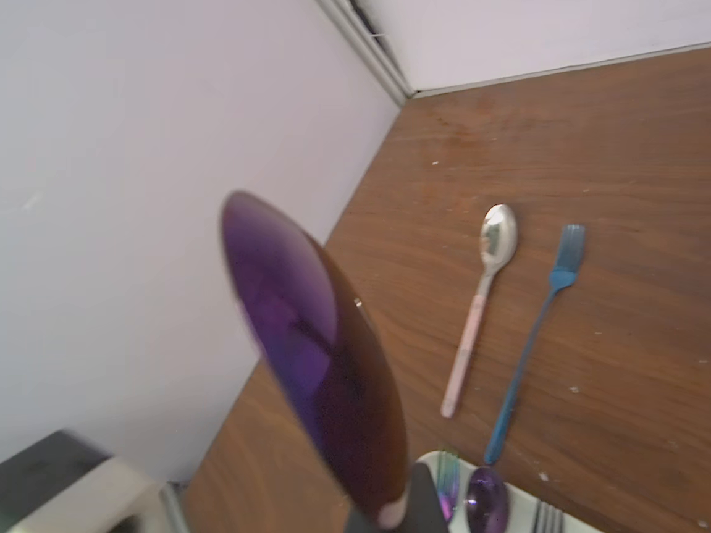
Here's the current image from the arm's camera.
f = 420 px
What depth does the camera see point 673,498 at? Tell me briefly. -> Measured from the camera, point 673,498 is 25.5 cm away.
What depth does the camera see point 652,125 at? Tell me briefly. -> Measured from the camera, point 652,125 is 37.0 cm away.
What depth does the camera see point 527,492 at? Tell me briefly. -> Measured from the camera, point 527,492 is 31.5 cm away.
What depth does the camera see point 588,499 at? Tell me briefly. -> Measured from the camera, point 588,499 is 28.6 cm away.
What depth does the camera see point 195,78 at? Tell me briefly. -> Measured from the camera, point 195,78 is 60.2 cm away.
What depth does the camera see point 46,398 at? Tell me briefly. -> Measured from the camera, point 46,398 is 56.9 cm away.
